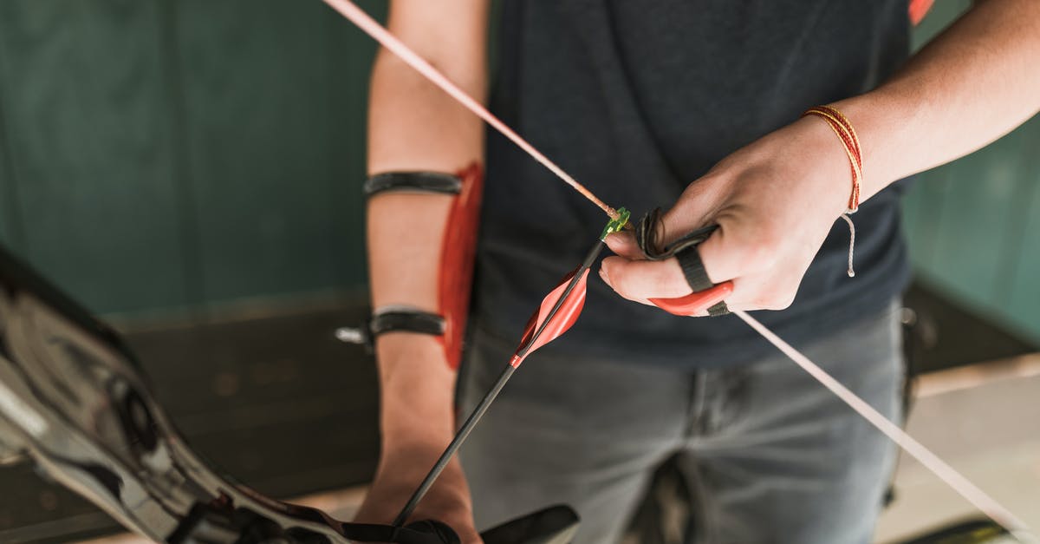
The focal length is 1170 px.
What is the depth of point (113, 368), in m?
0.512
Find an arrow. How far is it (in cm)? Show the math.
Position in the image: (534, 338)
Opposite edges: (396, 523), (627, 211)
Apparent size = √((627 − 396)² + (523 − 211)²) = 388 px
True size ≈ 20.9 cm
Distance = focal length × true size / apparent size = 1170 × 20.9 / 388 = 63.0 cm
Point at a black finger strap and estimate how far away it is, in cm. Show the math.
Position in the image: (679, 253)
Opposite edges: (643, 216), (728, 312)
Apparent size = √((728 − 643)² + (312 − 216)²) = 128 px
True size ≈ 6.3 cm
Distance = focal length × true size / apparent size = 1170 × 6.3 / 128 = 57.6 cm
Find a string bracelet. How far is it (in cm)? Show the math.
Position in the image: (854, 164)
Opposite edges: (833, 108), (854, 274)
Apparent size = √((854 − 833)² + (274 − 108)²) = 167 px
True size ≈ 8.7 cm
Distance = focal length × true size / apparent size = 1170 × 8.7 / 167 = 61.0 cm
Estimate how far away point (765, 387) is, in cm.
82.7
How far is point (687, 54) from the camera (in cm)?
77.0
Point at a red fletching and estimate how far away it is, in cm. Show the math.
Position in the image: (555, 319)
Opposite edges: (511, 365), (588, 269)
Apparent size = √((588 − 511)² + (365 − 269)²) = 123 px
True size ≈ 6.6 cm
Distance = focal length × true size / apparent size = 1170 × 6.6 / 123 = 62.8 cm
